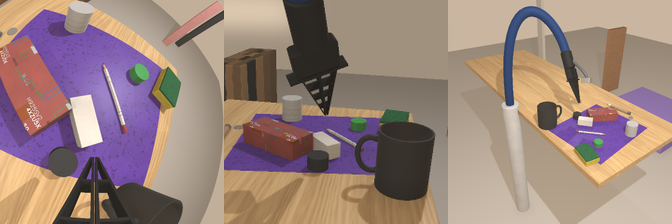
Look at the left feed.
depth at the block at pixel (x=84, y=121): 15.8 cm
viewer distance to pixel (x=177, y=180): 148.0 cm
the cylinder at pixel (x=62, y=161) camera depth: 14.0 cm
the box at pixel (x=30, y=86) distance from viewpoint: 12.4 cm
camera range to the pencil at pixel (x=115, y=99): 21.5 cm
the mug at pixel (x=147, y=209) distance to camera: 11.7 cm
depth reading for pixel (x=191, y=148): 176.1 cm
